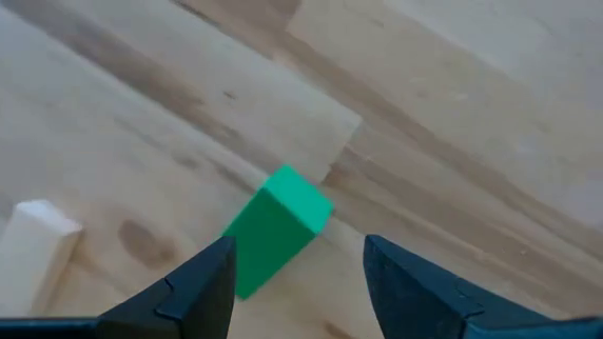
[INFO] L/R offset to the plain wood block near (39, 238): 0.127 meters left
[INFO] the green block near (280, 220) sideways correction: 0.007 meters left
[INFO] depth of the green block near (280, 220): 0.140 meters
[INFO] fingertips to the plain wood block near (39, 238) along approach axis: 0.054 meters
